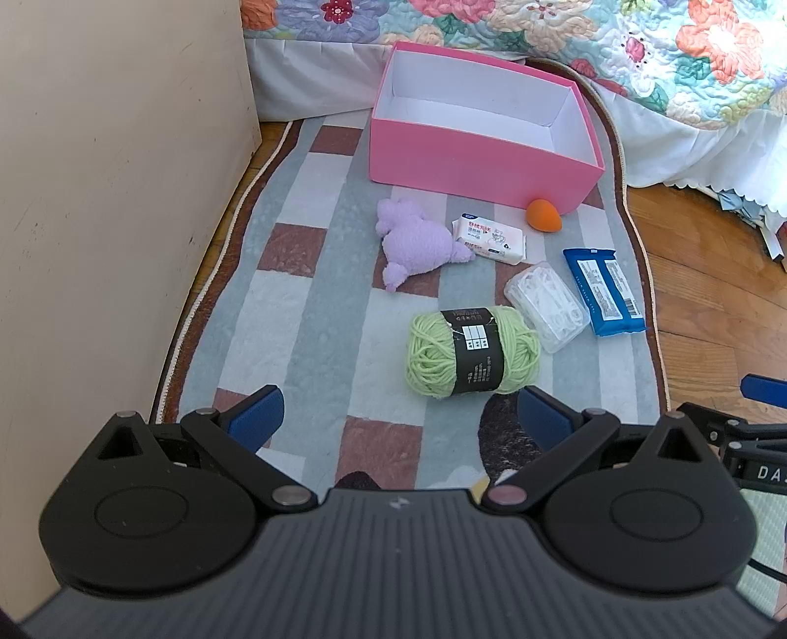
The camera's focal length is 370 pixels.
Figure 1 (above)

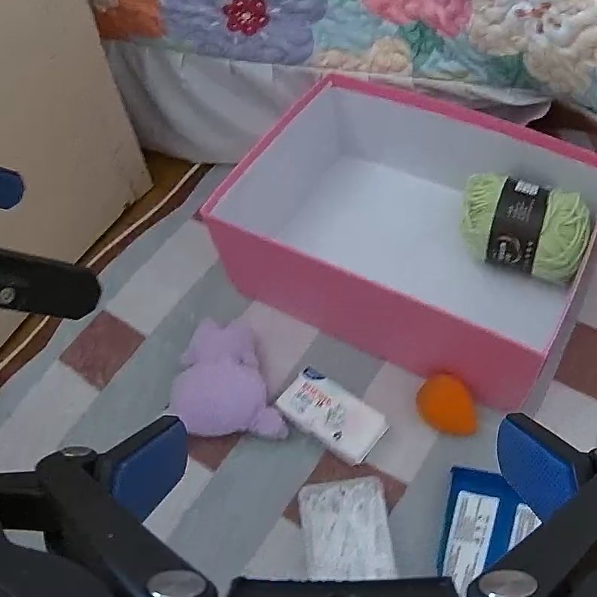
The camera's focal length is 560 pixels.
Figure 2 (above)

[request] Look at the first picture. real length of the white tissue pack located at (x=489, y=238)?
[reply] It's about 3.5 inches long.
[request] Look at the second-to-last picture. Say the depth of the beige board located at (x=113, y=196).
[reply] 8.4 inches, roughly.
